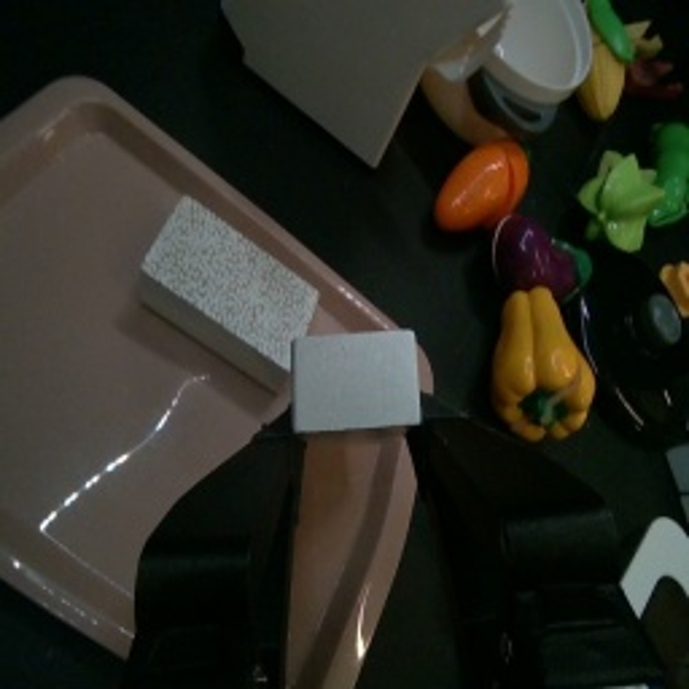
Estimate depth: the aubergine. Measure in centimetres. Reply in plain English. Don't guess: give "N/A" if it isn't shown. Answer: Looks like 24 cm.
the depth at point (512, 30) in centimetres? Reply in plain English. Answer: 30 cm from the camera.
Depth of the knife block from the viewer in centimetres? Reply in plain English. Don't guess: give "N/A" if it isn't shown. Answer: N/A
